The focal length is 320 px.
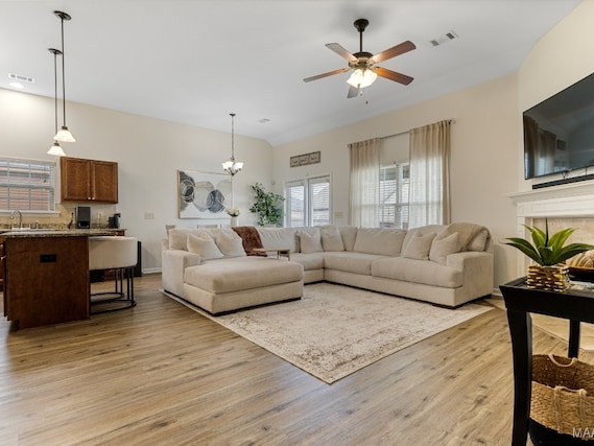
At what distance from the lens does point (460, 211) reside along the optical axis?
4.78 meters

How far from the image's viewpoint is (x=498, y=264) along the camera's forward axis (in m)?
4.34

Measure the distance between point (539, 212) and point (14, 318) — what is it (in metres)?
5.61

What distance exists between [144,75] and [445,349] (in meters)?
5.16

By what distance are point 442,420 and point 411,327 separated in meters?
1.45

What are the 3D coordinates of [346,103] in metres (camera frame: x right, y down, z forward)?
(0.91, -2.20, 5.81)

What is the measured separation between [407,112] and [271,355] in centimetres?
474

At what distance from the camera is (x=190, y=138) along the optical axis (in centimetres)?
706

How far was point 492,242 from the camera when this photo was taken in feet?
14.2

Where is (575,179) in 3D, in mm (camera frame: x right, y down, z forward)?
(2736, -430, 3021)

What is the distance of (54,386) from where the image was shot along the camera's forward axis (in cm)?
201

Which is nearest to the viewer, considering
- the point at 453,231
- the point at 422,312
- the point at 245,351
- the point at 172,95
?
the point at 245,351

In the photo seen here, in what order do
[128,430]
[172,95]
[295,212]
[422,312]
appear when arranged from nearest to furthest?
[128,430] < [422,312] < [172,95] < [295,212]

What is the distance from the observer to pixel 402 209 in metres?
5.61

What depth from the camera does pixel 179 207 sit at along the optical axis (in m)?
6.87

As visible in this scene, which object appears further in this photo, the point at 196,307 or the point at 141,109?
the point at 141,109

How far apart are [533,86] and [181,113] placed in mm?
5828

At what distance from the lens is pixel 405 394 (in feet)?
6.13

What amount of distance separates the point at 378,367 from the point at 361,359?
140 mm

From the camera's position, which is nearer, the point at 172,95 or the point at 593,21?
the point at 593,21

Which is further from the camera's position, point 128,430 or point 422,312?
point 422,312

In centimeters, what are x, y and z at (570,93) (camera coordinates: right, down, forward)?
(275, -130, 310)

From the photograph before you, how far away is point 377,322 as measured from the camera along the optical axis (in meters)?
3.17
